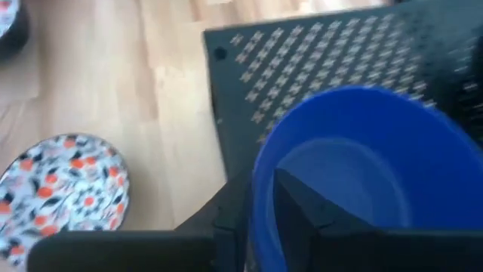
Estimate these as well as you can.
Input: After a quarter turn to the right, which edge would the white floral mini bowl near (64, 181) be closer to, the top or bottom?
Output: top
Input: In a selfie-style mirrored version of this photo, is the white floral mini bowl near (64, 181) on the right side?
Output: yes
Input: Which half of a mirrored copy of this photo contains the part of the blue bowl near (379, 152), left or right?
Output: left
